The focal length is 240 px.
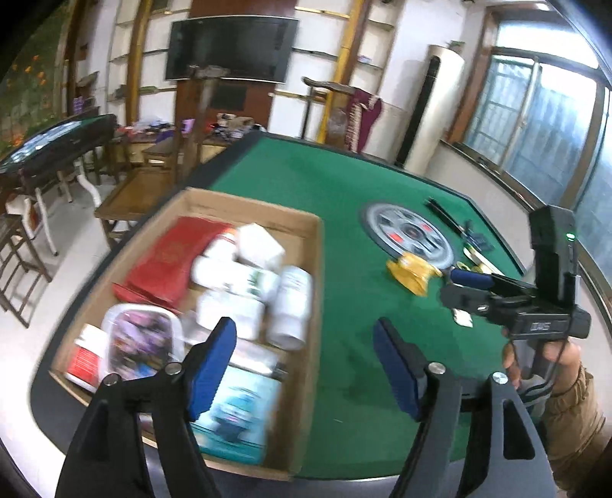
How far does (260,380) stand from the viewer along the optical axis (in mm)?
160

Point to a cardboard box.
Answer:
(306, 238)

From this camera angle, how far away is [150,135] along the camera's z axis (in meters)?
1.725

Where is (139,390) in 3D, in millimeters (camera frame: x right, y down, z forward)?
(-59, 47, 58)

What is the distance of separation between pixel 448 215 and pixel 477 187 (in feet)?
4.429

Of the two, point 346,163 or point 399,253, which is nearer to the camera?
point 399,253

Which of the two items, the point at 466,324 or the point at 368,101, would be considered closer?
the point at 466,324

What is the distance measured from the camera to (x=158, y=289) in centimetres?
19.2

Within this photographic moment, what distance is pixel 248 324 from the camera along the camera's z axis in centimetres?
18.7

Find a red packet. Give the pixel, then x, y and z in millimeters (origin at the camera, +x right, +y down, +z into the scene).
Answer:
(168, 257), at (-146, -1, 222)

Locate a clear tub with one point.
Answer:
(142,341)

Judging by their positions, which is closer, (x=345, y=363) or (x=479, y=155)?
(x=345, y=363)

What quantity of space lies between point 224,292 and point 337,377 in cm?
13.2

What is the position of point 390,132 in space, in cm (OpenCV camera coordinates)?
(89.6, -132.1, 211.6)

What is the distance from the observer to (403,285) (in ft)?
1.008

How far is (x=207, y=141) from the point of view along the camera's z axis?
1.743 metres

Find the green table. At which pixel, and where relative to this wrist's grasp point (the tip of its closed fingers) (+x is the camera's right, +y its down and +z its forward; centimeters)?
(344, 184), offset (9.3, -20.8, 39.9)

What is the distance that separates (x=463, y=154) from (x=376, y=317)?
201.9 centimetres

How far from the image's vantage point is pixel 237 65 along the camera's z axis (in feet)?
5.052

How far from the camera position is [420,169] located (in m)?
1.892

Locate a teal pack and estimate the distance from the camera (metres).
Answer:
[237,414], 0.136 metres

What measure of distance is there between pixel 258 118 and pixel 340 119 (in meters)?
1.254
